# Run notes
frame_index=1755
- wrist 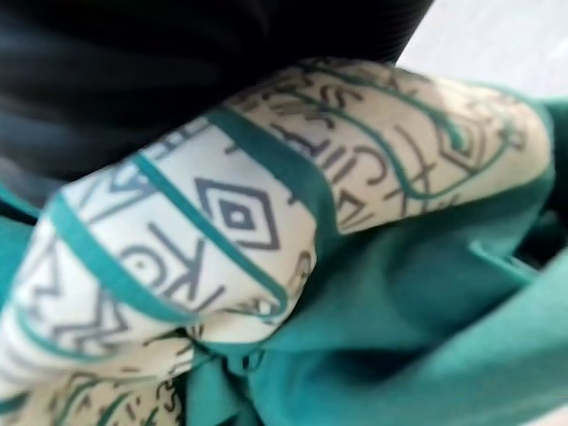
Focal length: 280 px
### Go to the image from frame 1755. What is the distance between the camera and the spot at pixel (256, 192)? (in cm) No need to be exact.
The depth is 6 cm.

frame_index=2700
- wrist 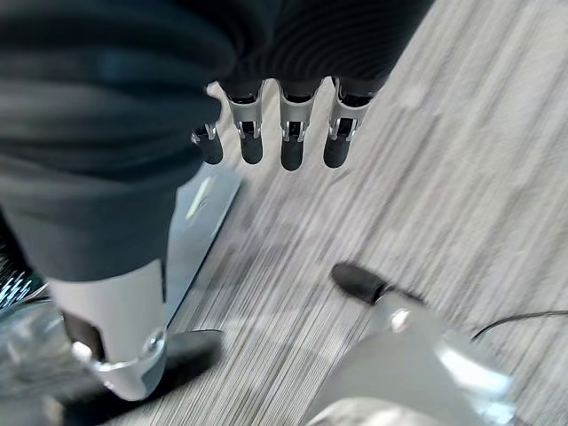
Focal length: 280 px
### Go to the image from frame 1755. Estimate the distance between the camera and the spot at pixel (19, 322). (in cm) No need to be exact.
Roughly 6 cm from the viewpoint.

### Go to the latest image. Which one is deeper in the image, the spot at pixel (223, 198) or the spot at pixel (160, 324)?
It's the spot at pixel (223, 198).

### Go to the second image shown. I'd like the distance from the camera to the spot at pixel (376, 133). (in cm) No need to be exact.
It's roughly 63 cm from the lens.

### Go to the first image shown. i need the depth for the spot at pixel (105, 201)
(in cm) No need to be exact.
About 6 cm from the camera.

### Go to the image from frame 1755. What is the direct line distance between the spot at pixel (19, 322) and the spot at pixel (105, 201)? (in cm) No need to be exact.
I'd say 3 cm.

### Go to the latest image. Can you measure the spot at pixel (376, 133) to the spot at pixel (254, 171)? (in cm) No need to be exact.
approx 30 cm

